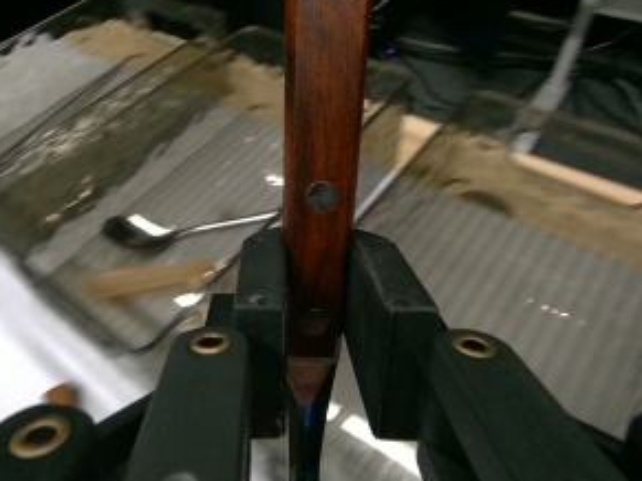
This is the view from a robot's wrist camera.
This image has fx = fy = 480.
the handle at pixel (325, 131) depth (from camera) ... 0.082 metres
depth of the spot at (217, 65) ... 0.412 metres
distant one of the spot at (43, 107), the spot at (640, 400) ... the spot at (43, 107)
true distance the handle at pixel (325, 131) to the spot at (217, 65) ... 0.369 metres
